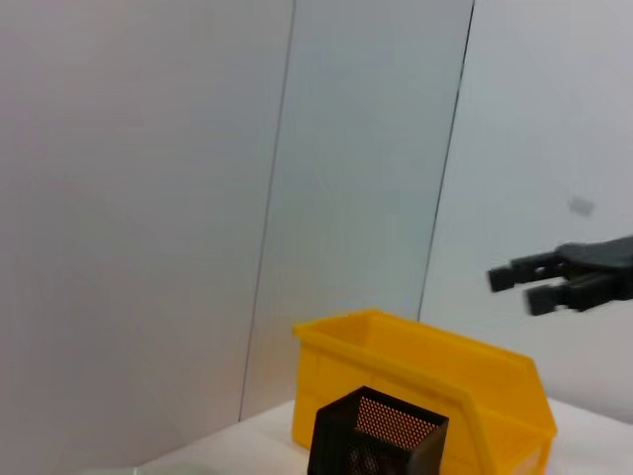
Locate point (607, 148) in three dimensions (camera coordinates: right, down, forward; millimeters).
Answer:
(380, -117, 777)

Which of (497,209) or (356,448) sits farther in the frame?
(497,209)

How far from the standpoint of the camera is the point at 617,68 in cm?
76.8

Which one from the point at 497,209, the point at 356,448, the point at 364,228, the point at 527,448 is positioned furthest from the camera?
the point at 497,209

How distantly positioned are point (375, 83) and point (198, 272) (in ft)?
1.032

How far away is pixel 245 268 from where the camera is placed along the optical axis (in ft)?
1.860

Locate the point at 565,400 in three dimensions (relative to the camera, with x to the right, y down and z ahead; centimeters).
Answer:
(34.3, 21.5, 81.7)

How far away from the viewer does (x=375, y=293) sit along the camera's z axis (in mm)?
790

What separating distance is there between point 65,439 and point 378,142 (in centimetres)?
45.9

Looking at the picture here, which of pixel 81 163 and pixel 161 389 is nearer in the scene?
pixel 81 163

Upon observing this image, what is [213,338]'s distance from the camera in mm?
551

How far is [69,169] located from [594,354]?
0.689m

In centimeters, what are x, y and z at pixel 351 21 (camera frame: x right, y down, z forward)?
(4.3, -22.6, 62.3)

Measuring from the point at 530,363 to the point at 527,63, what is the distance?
17.71 inches

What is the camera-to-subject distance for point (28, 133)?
0.374 metres

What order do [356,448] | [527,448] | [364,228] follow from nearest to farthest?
1. [356,448]
2. [527,448]
3. [364,228]

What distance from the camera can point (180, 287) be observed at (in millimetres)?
504

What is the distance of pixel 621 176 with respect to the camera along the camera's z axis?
77.1 cm

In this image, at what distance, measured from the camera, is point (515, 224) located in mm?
839

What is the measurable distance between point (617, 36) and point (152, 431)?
0.715 m

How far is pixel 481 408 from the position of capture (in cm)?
58.3

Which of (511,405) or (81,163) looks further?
(511,405)

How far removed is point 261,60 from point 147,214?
0.565ft
